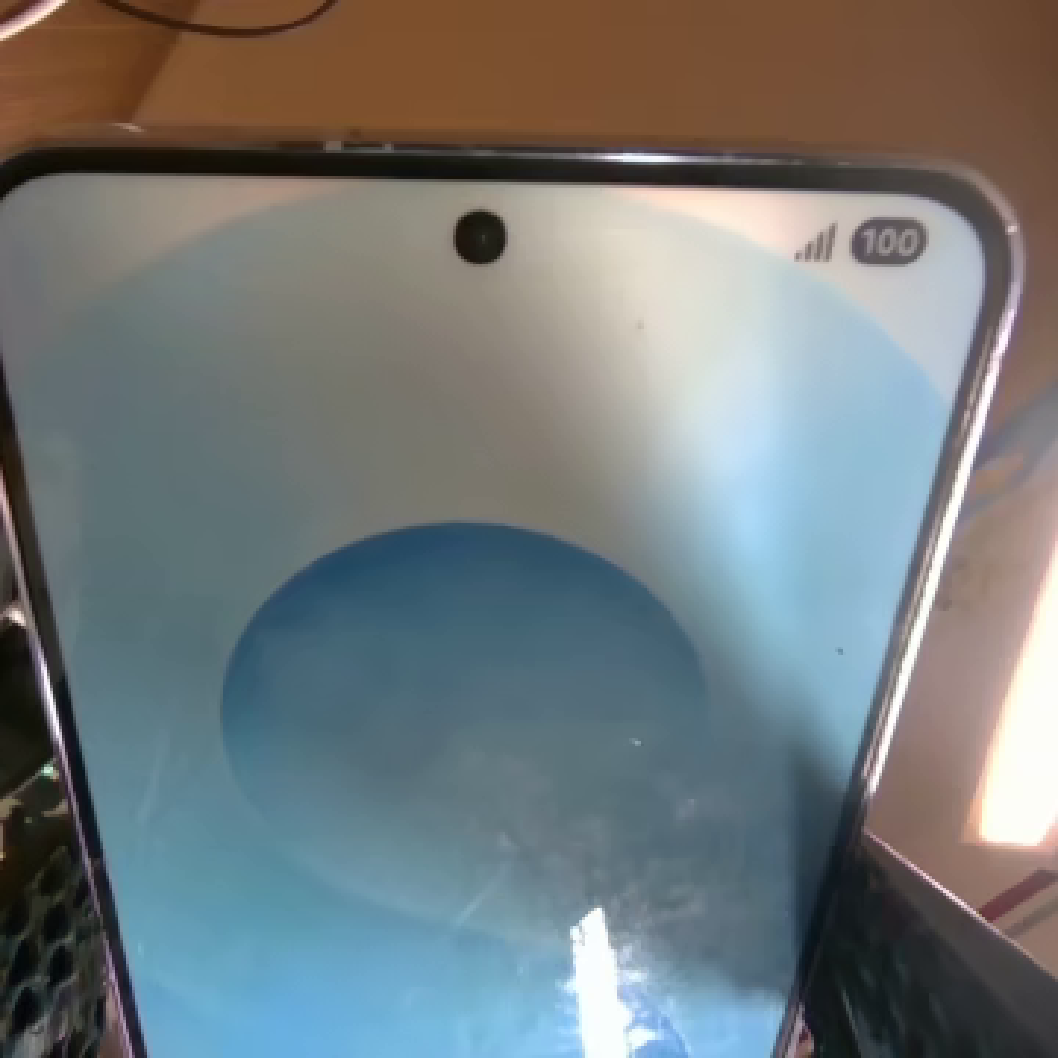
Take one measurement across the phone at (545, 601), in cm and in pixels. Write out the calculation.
Real span ≈ 6.9 cm
Opposite edges: (27, 601), (927, 601)
Span in the image = 927 − 27 = 900 px
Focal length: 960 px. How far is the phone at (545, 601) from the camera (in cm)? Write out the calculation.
Depth = focal length × real span / span in the image = 960 × 6.9 / 900 = 7.4 cm
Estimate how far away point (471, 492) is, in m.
0.07
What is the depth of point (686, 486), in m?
0.07
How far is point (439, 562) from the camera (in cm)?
7.2
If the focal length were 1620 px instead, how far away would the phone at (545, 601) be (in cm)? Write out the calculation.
Depth = focal length × real span / span in the image = 1620 × 6.9 / 900 = 12.4 cm
